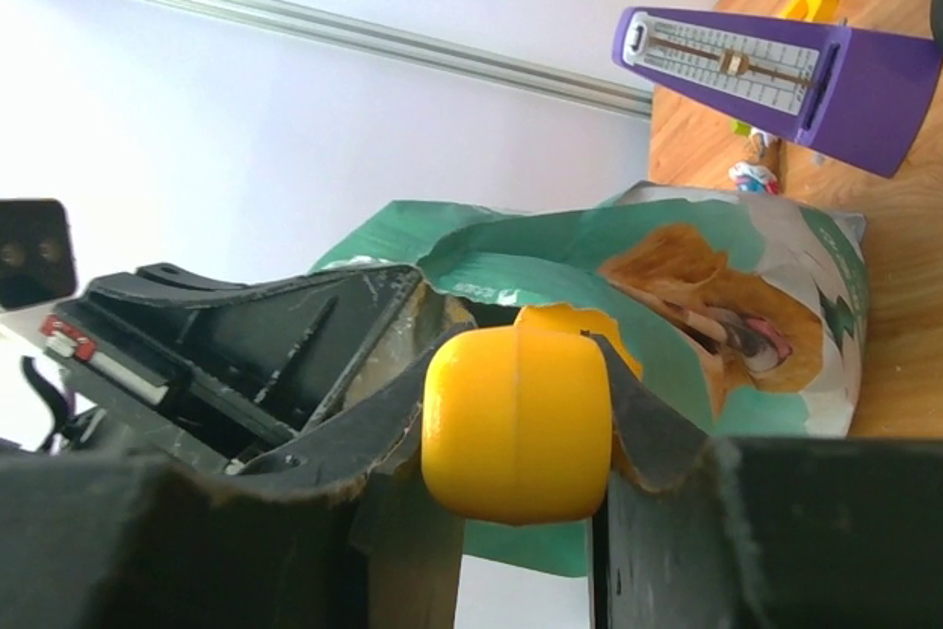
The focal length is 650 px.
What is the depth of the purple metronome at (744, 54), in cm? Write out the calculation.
Real span ≈ 20.8 cm
Edges: (624, 14), (925, 114)
Span in pixels = sqrt((925 - 624)^2 + (114 - 14)^2) = 317 px
Depth = focal length * real span / span in pixels = 650 * 20.8 / 317 = 42.6 cm
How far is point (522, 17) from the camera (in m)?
0.848
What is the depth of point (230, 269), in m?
0.805
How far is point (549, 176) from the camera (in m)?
0.946
